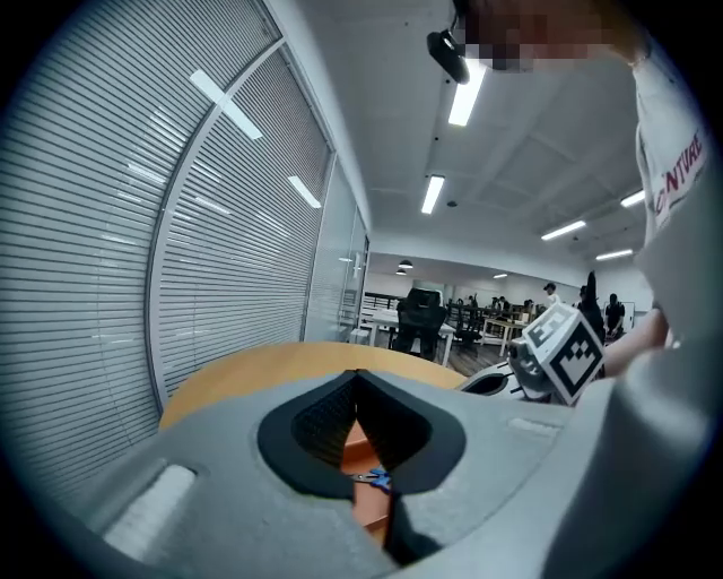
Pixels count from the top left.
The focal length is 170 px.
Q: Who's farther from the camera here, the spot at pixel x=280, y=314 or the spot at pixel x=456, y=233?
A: the spot at pixel x=456, y=233
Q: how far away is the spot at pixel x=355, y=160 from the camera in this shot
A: 6.8 feet
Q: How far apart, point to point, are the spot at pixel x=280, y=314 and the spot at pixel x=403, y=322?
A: 4.1 feet
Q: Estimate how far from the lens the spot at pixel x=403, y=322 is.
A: 5.9 feet
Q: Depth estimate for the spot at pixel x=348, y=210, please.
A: 7.3 feet
